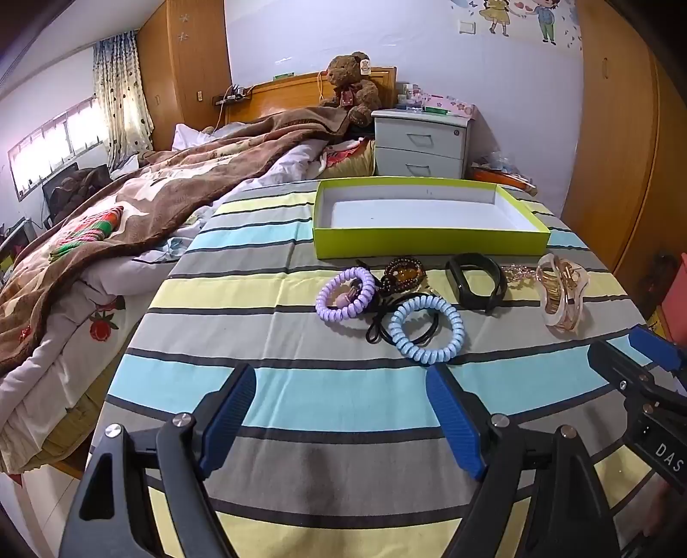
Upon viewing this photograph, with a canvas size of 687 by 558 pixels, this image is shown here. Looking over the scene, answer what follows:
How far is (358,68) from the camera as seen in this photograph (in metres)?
0.920

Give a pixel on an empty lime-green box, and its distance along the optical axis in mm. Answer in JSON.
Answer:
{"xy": [430, 243], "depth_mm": 247}

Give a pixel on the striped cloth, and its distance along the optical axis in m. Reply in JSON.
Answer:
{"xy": [326, 395], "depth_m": 0.157}

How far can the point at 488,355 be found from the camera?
0.168m

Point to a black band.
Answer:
(472, 279)

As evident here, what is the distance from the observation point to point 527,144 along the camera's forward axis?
0.967 metres

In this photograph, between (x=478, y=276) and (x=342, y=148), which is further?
(x=342, y=148)

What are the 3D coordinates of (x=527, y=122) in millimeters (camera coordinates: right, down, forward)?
(978, -900, 885)

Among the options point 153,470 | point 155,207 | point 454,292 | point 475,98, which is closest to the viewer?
point 153,470

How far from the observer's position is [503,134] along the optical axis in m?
1.009

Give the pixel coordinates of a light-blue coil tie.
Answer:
(425,329)

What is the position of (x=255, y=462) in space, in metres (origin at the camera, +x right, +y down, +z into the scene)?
(-0.048, 0.096, 0.124)

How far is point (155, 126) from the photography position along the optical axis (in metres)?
1.620

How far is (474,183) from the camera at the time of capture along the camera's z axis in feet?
1.120

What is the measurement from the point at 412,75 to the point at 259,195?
52.37 inches

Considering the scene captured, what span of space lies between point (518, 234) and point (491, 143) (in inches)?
50.58

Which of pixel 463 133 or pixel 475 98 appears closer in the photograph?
pixel 463 133

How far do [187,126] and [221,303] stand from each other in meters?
2.110

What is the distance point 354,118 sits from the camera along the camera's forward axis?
39.20 inches

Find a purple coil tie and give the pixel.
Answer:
(346, 293)

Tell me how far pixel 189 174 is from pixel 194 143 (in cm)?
89.7

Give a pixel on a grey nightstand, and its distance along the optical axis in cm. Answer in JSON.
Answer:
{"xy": [423, 144], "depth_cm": 90.9}

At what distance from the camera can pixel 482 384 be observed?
152mm
